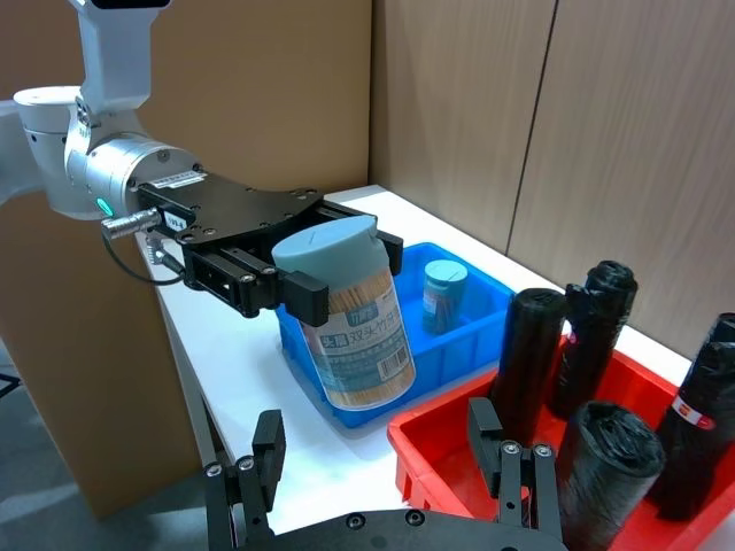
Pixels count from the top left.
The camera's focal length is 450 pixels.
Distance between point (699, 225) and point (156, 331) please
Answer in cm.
Approx. 85.3 centimetres.
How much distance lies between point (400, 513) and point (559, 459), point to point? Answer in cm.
Approx. 17.3 centimetres.
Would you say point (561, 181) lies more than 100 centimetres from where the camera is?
No.
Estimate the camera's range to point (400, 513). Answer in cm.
Approx. 11.4 centimetres.
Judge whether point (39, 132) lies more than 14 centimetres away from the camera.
Yes.
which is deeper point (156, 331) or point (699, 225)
Point (156, 331).
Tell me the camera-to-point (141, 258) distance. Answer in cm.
Approx. 77.1 centimetres.
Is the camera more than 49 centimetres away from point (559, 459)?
No.
